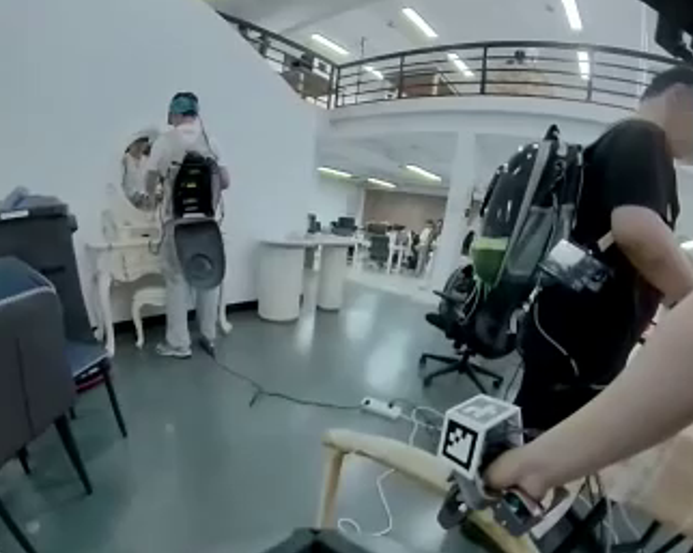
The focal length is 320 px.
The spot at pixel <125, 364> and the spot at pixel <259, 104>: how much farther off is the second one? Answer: 1.14 m
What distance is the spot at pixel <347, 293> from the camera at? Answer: 4.45 m
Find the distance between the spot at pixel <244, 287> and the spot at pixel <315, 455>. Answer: 2.08 m
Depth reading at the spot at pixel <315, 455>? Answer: 1.26 m
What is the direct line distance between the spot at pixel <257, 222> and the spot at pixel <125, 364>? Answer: 1.76 m
